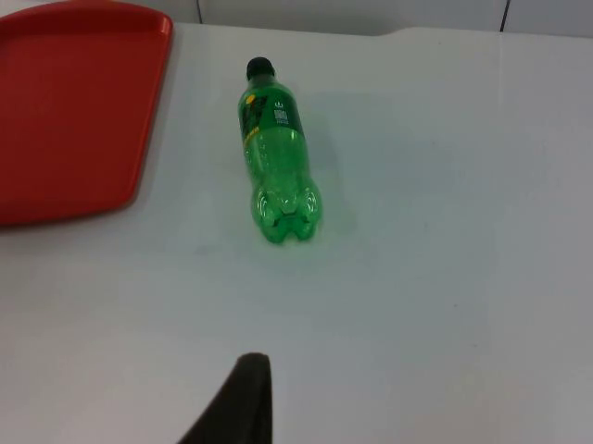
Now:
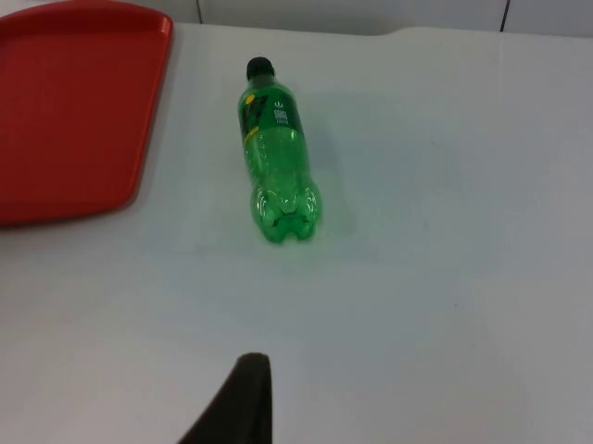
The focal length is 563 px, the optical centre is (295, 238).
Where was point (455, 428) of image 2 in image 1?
[455, 428]
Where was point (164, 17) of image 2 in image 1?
[164, 17]
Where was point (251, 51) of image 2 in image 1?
[251, 51]
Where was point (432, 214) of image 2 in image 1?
[432, 214]
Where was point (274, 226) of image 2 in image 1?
[274, 226]
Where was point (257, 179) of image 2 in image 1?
[257, 180]
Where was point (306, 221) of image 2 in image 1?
[306, 221]
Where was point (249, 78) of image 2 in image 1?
[249, 78]
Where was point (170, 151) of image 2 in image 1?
[170, 151]
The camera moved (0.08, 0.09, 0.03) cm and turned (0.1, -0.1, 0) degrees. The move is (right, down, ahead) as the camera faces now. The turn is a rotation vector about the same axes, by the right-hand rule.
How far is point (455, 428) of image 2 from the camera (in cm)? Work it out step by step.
Match in image 1: (455, 428)
Lens distortion: small
Without the rotation = (455, 428) rotated by (-0.1, 0.1, 0) degrees = (456, 429)
Parallax in x = 456 − 455 = 1 px, too small to triangulate
Depth ≈ 39.4 cm
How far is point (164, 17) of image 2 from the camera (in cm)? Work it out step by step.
Match in image 1: (164, 17)
Lens distortion: small
Without the rotation = (164, 17) rotated by (-0.1, 0.1, 0) degrees = (165, 18)
Parallax in x = 165 − 164 = 1 px, too small to triangulate
Depth ≈ 72.3 cm
